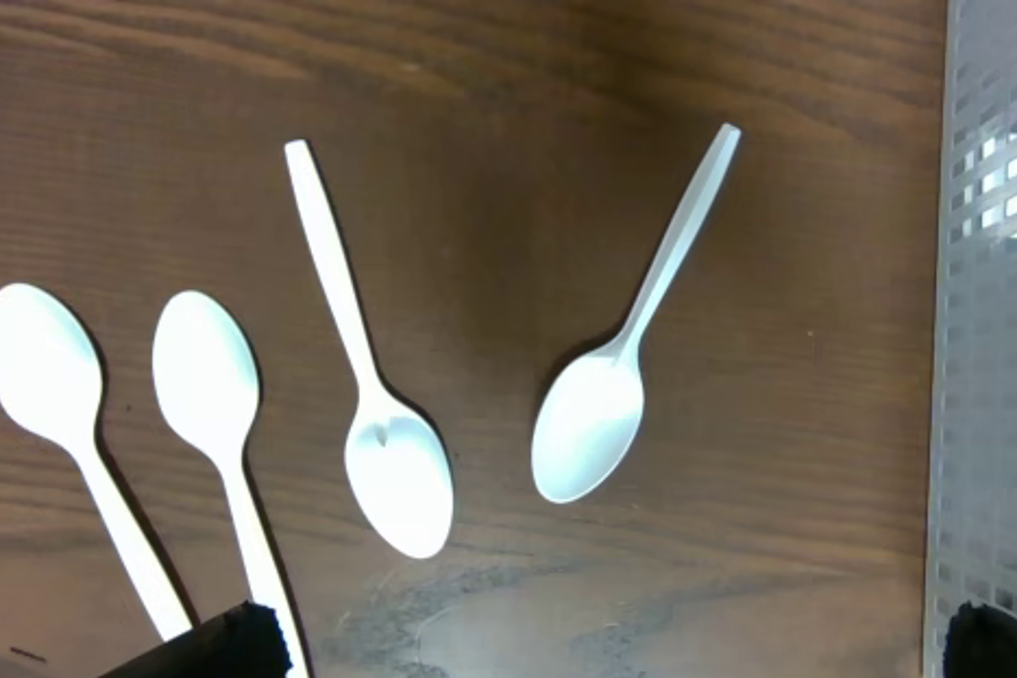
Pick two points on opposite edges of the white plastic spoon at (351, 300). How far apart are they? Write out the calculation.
Actual span ≈ 16.6 cm
Edges: (311, 150), (421, 556)
Span in the image = √((421 - 311)² + (556 - 150)²) = 421 px
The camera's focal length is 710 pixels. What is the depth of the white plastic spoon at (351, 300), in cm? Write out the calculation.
Depth = focal length · actual span / span in the image = 710 · 16.6 / 421 = 28.0 cm
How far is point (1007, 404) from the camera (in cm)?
24.1
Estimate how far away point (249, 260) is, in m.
0.28
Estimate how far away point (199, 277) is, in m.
0.27
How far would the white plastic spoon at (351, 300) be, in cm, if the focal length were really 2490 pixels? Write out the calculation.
Depth = focal length · actual span / span in the image = 2490 · 16.6 / 421 = 98.2 cm
